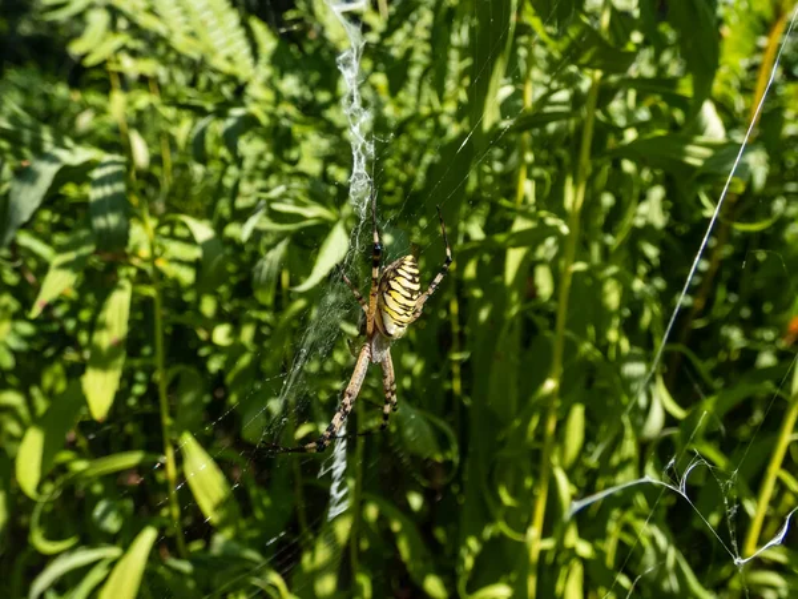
- lens-to-green stem located at (x=162, y=385) distance: 42.5 cm.
- the green leaf located at (x=108, y=350) depth estimate: 40.8 cm.
